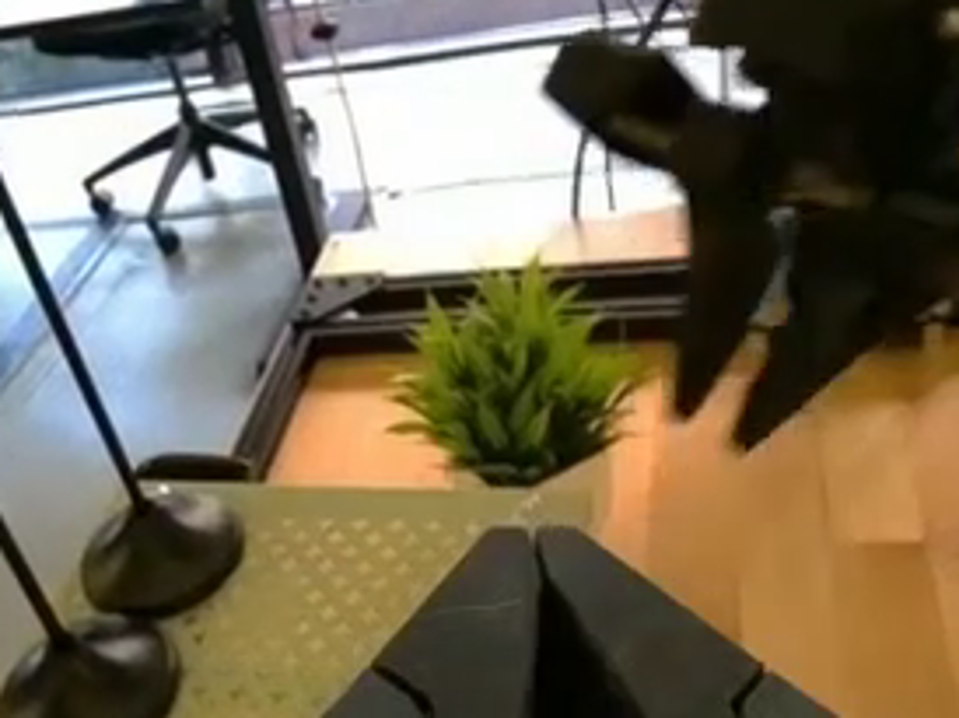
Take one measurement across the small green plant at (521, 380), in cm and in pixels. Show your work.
Actual size ≈ 11.0 cm
Edges: (428, 323), (613, 437)
Size in the image = √((613 − 428)² + (437 − 323)²) = 217 px
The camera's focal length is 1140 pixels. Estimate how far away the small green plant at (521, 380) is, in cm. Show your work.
Depth = focal length × actual size / size in the image = 1140 × 11.0 / 217 = 57.8 cm
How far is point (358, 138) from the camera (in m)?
3.229
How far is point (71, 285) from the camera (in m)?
2.980
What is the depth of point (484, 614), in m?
0.084
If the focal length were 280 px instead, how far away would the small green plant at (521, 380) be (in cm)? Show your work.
Depth = focal length × actual size / size in the image = 280 × 11.0 / 217 = 14.2 cm
